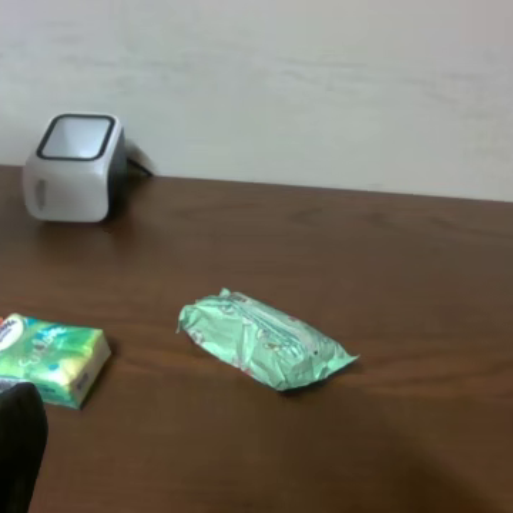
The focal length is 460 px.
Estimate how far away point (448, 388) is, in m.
0.317
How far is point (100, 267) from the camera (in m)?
0.427
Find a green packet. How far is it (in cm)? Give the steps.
Pixel: (258, 339)
Endpoints: (189, 305), (328, 375)
Apparent size = √((328 - 189)² + (375 - 305)²) = 156 px
Physical size ≈ 10.8 cm
Depth = focal length × physical size / apparent size = 460 × 10.8 / 156 = 31.8 cm
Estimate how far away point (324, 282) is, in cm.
41.9
